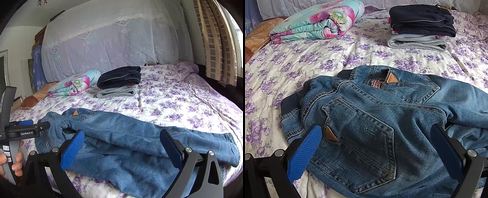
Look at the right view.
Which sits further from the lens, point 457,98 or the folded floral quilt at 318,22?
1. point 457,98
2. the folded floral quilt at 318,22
2.
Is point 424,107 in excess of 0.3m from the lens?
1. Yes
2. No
2.
